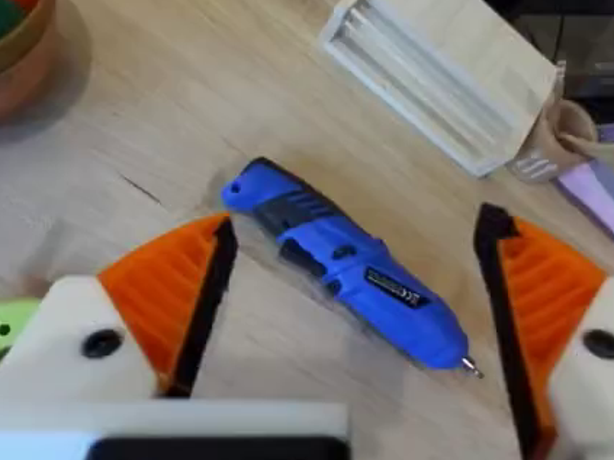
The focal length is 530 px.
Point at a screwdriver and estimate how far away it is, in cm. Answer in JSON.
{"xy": [349, 272], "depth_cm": 35.3}
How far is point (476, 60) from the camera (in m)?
0.439
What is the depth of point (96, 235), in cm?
34.1
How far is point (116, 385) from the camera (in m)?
0.106
